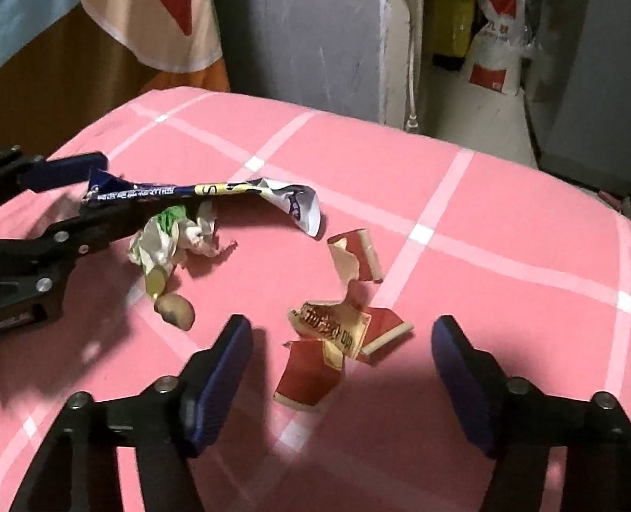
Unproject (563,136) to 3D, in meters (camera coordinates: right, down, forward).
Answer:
(0.667, -0.314, 0.647)

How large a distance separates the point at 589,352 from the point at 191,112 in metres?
0.29

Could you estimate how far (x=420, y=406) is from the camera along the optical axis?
0.344 feet

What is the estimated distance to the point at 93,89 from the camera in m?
0.27

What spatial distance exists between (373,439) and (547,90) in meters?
1.04

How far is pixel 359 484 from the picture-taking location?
0.09 metres

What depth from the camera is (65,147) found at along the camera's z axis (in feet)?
0.69

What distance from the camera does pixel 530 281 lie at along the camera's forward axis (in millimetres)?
119

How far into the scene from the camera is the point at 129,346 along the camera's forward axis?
0.436 feet

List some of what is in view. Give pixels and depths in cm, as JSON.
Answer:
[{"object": "pink bedsheet", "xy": [499, 219], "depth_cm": 14.3}]

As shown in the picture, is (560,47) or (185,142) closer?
(185,142)

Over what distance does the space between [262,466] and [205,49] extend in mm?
464

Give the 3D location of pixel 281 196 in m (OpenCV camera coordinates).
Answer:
(-0.016, -0.026, 0.144)

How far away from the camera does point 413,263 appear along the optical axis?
5.52 inches

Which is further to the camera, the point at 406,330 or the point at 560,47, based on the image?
the point at 560,47

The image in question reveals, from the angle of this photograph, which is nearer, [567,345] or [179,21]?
[567,345]

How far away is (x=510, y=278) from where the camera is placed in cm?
12.3

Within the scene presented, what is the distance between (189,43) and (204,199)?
1.091 feet
